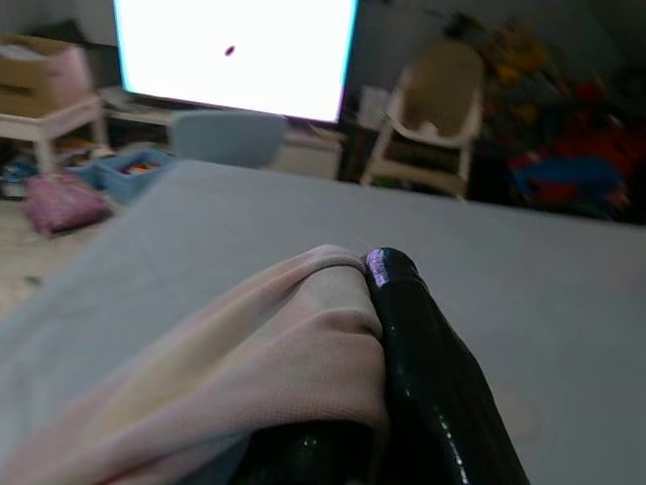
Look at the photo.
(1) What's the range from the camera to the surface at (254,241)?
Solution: around 47.0 centimetres
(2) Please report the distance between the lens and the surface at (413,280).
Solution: around 8.5 centimetres
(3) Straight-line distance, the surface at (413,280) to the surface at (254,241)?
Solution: around 39.7 centimetres
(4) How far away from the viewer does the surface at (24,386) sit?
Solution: around 27.3 centimetres
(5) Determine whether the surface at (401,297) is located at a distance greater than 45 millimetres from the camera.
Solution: yes
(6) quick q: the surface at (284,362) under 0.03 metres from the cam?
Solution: no
